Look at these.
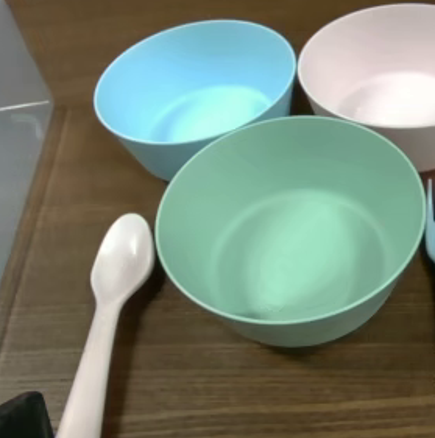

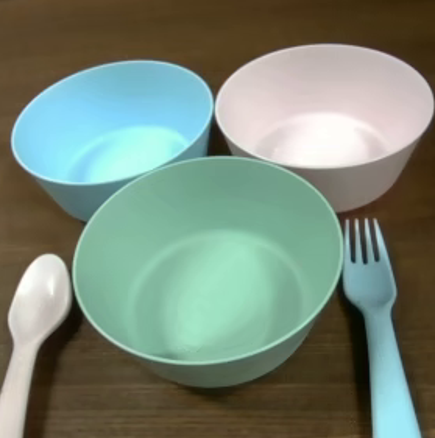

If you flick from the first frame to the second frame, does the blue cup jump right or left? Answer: left
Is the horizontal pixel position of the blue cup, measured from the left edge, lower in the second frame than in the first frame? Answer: yes
